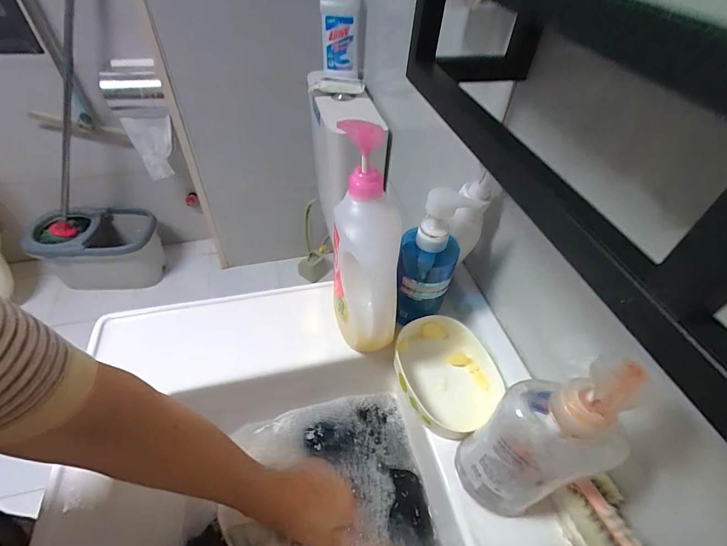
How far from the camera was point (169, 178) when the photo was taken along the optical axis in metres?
1.51

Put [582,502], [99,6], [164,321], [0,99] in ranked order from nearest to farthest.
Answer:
1. [582,502]
2. [164,321]
3. [99,6]
4. [0,99]

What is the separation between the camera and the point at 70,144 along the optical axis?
4.575ft

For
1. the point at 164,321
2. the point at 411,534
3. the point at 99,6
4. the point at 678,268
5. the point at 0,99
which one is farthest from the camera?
the point at 0,99

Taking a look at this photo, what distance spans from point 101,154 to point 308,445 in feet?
5.06

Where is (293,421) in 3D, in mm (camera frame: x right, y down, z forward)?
(-90, 190, 463)

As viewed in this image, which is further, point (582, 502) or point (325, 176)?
point (325, 176)

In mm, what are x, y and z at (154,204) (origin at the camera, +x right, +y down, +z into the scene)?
(-931, -305, 1611)

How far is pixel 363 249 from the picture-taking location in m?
0.37

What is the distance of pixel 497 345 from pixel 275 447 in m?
0.31

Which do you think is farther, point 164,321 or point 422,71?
point 164,321

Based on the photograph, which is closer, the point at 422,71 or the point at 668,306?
the point at 668,306

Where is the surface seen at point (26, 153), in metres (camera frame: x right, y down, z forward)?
(-1.294, -0.460, 1.390)

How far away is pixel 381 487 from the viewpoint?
418 mm

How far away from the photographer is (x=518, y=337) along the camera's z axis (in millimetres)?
456

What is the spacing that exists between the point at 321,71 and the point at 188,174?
2.891ft

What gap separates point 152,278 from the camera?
165.7 cm

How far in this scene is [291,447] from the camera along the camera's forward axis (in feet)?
1.46

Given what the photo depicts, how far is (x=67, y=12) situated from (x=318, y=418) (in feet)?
4.76

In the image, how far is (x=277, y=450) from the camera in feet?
1.45

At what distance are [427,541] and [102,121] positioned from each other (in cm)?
165.9

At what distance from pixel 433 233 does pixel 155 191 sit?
1549 millimetres

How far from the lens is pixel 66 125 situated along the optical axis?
1.36 m
